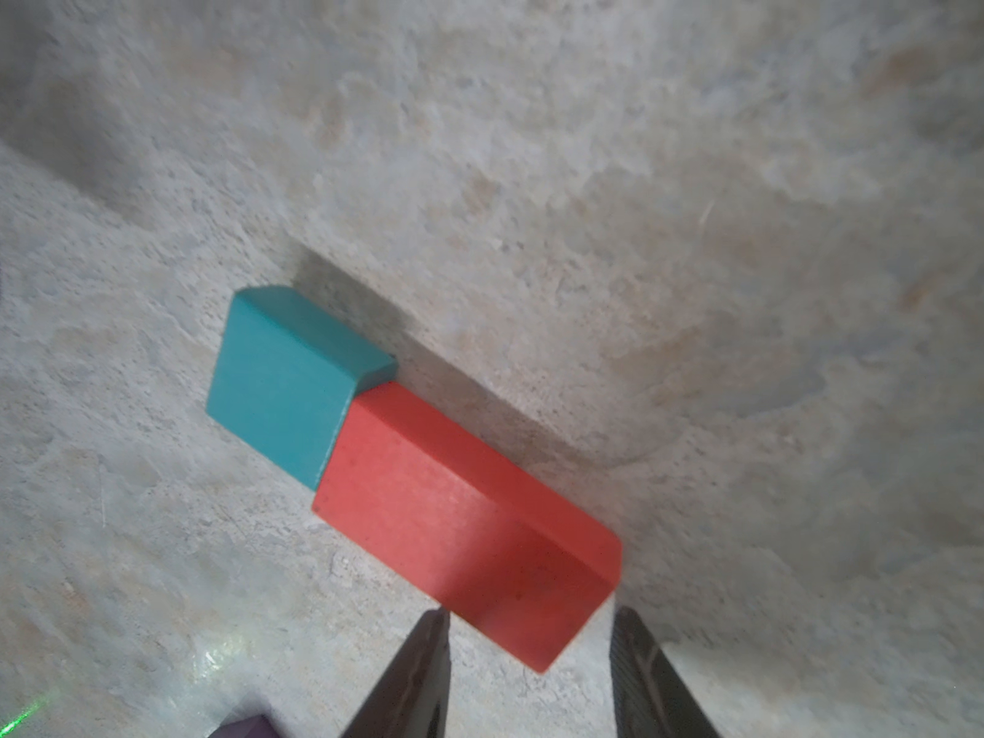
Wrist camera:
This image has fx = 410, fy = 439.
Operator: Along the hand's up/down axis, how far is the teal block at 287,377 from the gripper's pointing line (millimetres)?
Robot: up by 52 mm
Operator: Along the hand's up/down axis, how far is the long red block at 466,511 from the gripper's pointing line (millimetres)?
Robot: up by 31 mm
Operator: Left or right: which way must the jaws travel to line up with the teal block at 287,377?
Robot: left
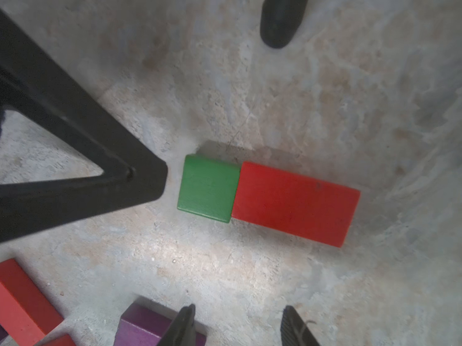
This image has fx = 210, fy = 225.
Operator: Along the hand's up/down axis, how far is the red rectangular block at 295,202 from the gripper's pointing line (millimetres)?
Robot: up by 35 mm
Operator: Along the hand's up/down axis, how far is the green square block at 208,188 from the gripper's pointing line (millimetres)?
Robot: up by 40 mm
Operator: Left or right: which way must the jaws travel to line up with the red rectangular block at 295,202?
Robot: right
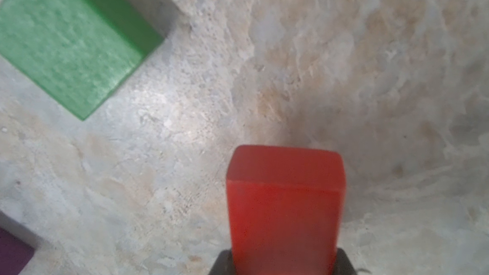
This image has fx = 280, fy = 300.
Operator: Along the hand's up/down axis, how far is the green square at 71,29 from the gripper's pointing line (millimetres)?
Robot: up by 70 mm
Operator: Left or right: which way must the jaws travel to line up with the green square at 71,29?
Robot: left
